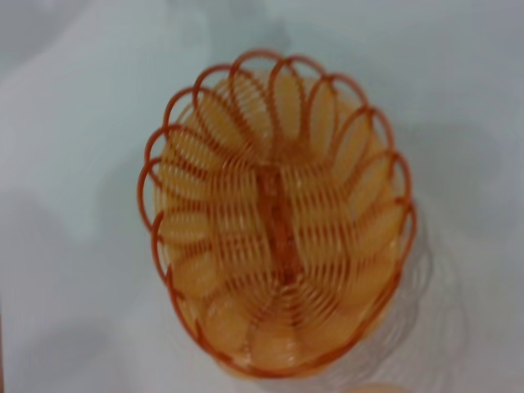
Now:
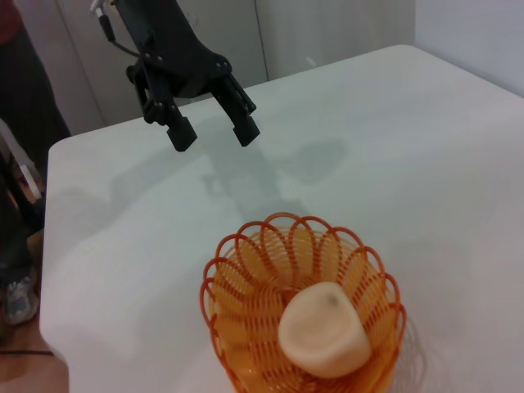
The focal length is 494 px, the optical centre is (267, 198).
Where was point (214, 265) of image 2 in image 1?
[162, 137]
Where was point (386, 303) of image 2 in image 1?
[392, 196]
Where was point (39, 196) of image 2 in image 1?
out of view
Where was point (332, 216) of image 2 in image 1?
[335, 41]
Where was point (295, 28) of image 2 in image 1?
out of view
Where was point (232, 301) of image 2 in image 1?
[190, 183]
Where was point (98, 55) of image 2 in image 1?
out of view
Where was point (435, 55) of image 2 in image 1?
out of view
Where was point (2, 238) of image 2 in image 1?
out of view
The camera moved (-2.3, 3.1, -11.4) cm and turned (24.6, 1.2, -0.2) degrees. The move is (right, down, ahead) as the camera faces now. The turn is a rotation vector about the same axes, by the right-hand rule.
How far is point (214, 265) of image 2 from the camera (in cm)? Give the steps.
Same point in image 1: (162, 137)
Lens distortion: small
Without the rotation = (162, 137) rotated by (-24.6, -1.2, 0.2) degrees = (146, 354)
Disparity in y = 354 - 265 = 89 px
Pixels from centre = 354 - 198 = 156 px
Depth = (focal length × move down - pixels from centre × move ahead) / disparity = (494 × 3.1 - 156 × (-11.4)) / 89 = (1531.4 - (-1778.4)) / 89 = 3309.8 / 89 = 37.2 cm
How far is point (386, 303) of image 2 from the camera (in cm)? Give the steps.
Same point in image 1: (392, 196)
Lens distortion: small
Without the rotation = (392, 196) rotated by (-24.6, -1.2, 0.2) degrees = (392, 422)
Disparity in y = 422 - 303 = 119 px
Pixels from centre = 422 - 198 = 224 px
Depth = (focal length × move down - pixels from centre × move ahead) / disparity = (494 × 3.1 - 224 × (-11.4)) / 119 = (1531.4 - (-2553.6)) / 119 = 4085 / 119 = 34.3 cm
